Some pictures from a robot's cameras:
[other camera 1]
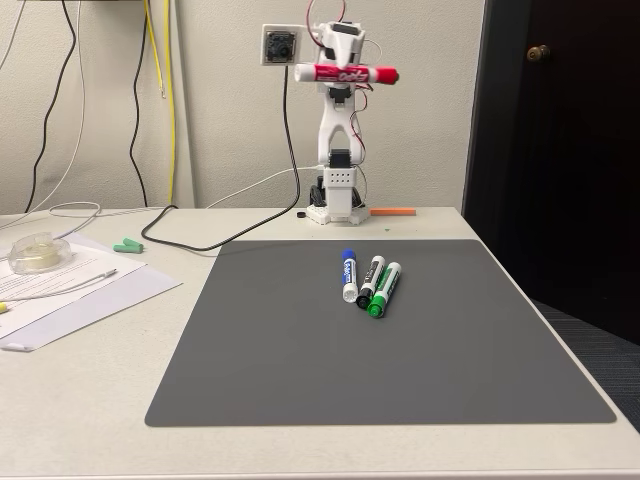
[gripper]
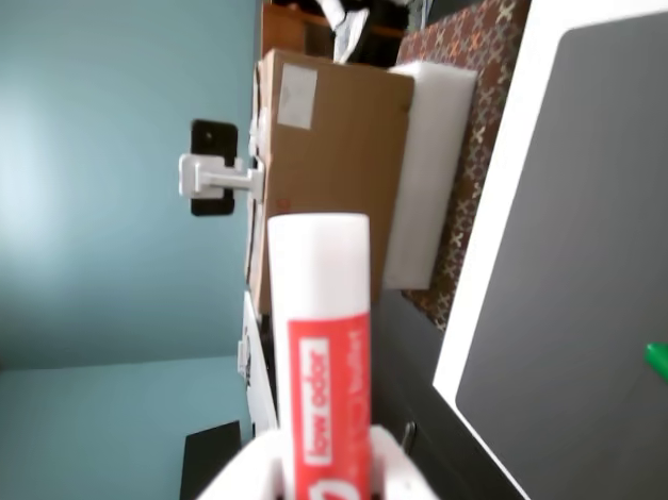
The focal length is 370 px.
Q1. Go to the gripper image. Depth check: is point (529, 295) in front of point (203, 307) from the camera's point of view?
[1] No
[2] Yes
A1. 2

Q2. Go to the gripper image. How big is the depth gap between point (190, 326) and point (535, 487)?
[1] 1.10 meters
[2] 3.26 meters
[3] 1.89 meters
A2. 3

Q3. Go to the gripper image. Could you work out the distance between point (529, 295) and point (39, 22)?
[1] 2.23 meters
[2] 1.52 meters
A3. 1

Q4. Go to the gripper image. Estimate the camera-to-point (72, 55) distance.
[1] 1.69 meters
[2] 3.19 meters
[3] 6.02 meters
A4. 1

